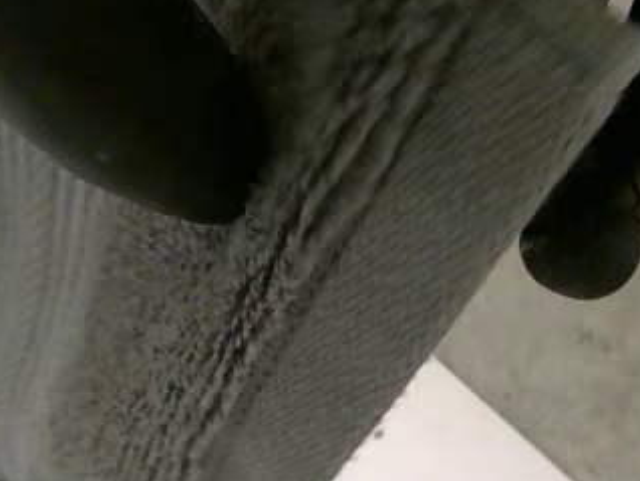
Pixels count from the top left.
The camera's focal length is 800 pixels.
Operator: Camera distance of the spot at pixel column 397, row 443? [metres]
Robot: 0.570 metres
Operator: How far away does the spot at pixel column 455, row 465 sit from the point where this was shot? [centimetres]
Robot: 59.1 centimetres
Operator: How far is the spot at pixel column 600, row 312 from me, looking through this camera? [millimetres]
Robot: 656 millimetres
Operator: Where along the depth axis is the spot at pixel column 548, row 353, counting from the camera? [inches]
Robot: 26.8 inches
